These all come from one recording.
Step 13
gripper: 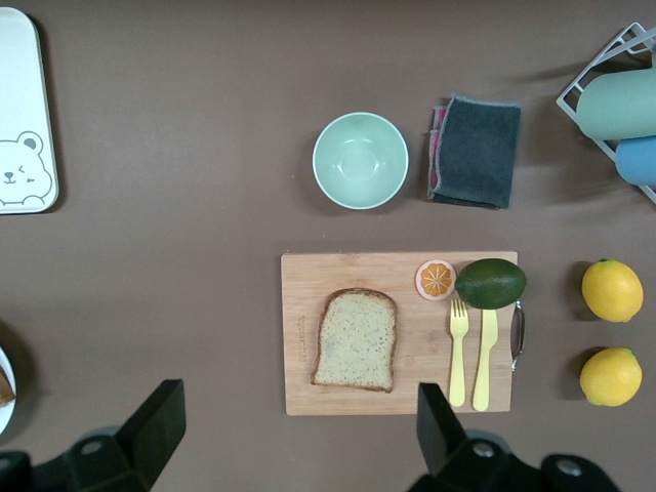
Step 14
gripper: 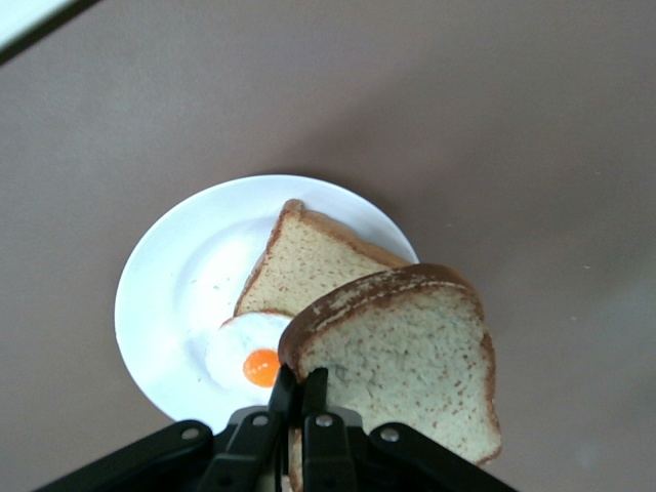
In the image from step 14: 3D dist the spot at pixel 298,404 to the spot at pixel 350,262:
0.131 meters
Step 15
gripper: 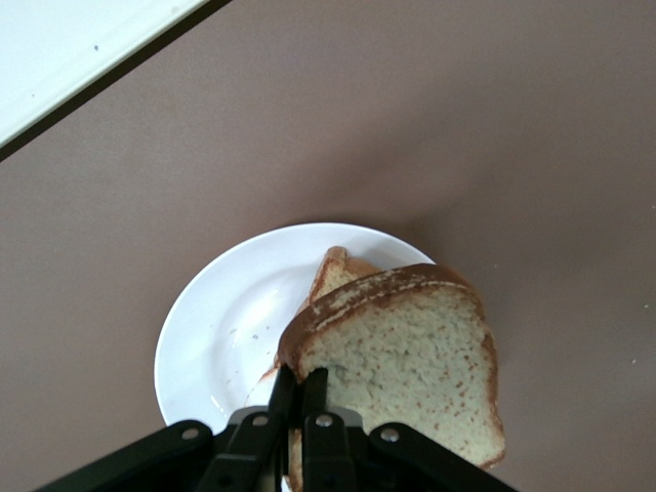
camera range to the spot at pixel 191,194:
0.266 meters
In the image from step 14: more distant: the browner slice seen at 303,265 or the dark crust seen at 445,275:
The browner slice
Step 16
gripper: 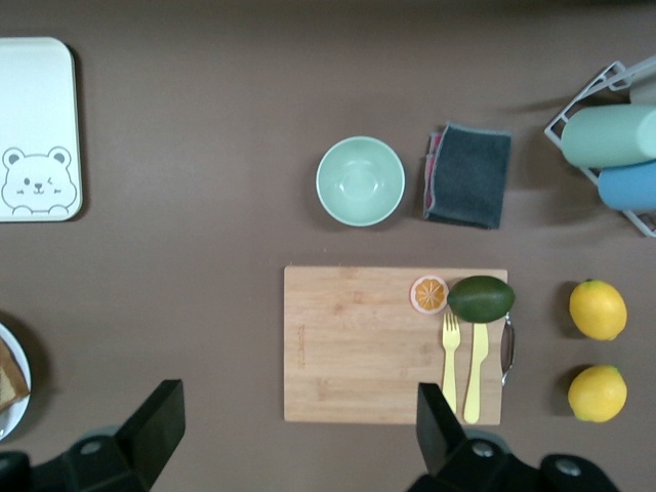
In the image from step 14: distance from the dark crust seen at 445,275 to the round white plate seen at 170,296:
0.211 meters
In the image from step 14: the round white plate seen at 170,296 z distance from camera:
0.292 meters
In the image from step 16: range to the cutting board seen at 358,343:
0.592 meters
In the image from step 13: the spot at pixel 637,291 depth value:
0.511 meters
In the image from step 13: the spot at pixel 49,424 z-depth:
0.596 meters
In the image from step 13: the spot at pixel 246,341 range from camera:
0.580 meters
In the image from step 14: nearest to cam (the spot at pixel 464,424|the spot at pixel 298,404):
The spot at pixel 298,404
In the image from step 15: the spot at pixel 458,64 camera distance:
0.260 meters
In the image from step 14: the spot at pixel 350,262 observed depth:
0.266 meters
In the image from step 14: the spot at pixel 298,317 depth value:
0.160 meters
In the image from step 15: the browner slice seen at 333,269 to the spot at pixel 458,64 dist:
0.159 meters
